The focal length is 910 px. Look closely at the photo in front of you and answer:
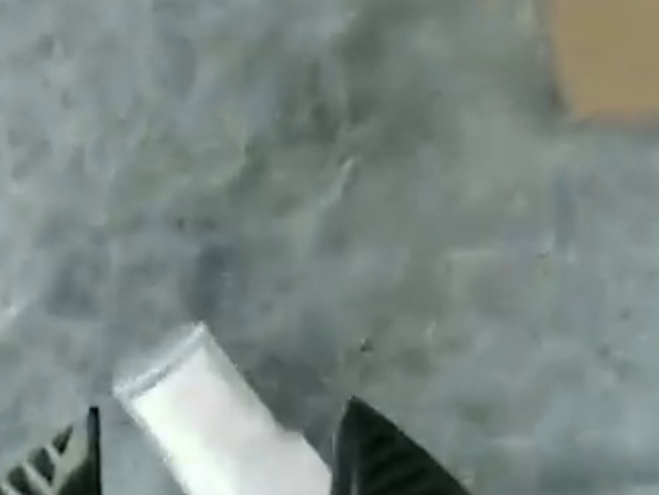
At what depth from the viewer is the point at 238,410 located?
0.13 meters

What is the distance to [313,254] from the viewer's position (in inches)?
5.71

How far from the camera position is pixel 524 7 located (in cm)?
14.7

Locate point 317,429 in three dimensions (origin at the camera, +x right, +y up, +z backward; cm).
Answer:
(-0.2, -2.9, -14.7)

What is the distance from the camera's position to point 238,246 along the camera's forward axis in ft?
0.47

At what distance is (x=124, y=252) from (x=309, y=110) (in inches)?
1.41

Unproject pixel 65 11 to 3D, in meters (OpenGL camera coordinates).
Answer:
(-0.040, 0.036, -0.138)

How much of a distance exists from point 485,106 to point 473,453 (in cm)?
5.5

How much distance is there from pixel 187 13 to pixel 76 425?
6.4 centimetres

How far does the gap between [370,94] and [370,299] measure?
31mm

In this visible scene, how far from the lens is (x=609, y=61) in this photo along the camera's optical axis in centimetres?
13.5

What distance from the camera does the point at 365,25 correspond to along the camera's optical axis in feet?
0.47

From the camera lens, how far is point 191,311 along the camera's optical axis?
0.468 feet

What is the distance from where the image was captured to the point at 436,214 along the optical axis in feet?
0.48

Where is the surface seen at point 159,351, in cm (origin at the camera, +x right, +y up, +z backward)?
(-2.6, -1.6, -14.0)

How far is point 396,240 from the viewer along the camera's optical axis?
0.15 m

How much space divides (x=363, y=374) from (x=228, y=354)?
0.072 feet

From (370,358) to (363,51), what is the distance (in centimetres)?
4.7
